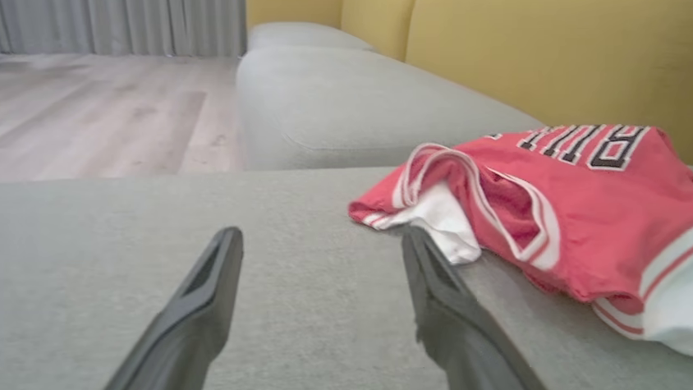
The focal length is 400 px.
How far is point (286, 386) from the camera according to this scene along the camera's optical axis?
7.39 inches

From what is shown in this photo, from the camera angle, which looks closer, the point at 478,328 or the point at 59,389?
the point at 478,328

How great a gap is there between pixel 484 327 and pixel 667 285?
0.768 ft

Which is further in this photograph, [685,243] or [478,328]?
[685,243]

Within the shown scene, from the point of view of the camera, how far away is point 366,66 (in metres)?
1.142

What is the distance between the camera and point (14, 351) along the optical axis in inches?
7.42

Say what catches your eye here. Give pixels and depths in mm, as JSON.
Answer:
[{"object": "garment", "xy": [575, 215], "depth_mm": 269}]

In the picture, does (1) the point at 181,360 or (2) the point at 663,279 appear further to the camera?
(2) the point at 663,279

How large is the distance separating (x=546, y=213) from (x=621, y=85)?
2.041ft

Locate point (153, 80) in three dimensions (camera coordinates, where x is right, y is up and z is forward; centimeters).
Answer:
(-121.2, 72.2, 246.0)

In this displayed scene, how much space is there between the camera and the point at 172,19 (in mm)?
3279

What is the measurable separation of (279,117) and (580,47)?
60.7cm

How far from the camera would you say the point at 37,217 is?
304 millimetres

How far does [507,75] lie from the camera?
103.8cm

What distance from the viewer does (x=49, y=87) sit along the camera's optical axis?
2.156 m

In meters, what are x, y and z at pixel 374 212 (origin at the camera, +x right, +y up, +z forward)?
(0.023, -0.015, 0.325)

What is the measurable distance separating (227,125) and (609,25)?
1.415 metres

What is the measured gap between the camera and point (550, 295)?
0.261 metres
